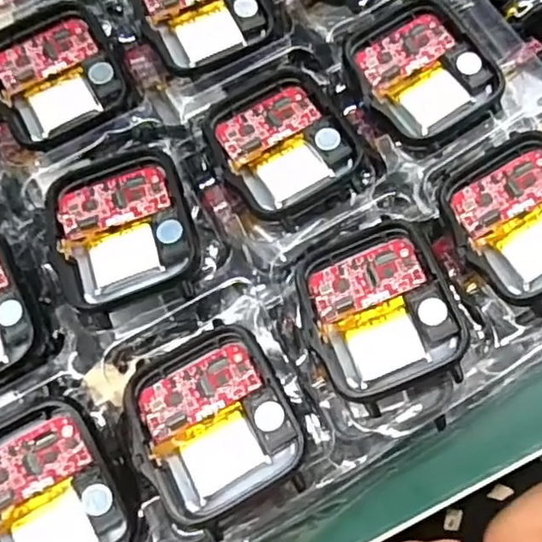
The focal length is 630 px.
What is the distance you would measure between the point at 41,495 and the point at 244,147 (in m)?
0.11

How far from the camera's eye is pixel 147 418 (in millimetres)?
164

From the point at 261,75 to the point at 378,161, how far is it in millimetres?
48

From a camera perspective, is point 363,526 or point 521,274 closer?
point 521,274

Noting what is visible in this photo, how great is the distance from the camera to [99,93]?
0.648ft

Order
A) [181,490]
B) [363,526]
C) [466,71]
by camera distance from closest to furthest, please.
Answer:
[181,490] → [466,71] → [363,526]

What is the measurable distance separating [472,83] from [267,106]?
0.06 meters

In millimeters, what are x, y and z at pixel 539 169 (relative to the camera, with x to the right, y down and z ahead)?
(74, -28, 167)

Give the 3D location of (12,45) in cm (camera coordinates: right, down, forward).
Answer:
(-8.0, -7.0, 20.5)

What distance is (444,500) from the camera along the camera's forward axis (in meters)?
0.21

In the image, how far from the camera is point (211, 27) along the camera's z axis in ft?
0.66

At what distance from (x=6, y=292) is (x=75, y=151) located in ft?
0.15

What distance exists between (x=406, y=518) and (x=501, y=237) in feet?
0.33

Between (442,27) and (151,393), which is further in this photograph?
(442,27)

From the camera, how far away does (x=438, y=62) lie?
187mm

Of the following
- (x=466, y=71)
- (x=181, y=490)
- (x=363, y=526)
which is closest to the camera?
(x=181, y=490)

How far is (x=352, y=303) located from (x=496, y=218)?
46 mm

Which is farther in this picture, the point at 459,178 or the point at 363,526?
the point at 363,526

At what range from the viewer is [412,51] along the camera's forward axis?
18.9cm

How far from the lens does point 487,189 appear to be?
0.17 metres

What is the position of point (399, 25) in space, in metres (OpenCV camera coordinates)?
(0.040, -0.077, 0.192)

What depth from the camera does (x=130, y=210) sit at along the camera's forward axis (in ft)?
0.59

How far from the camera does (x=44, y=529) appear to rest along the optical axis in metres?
0.16
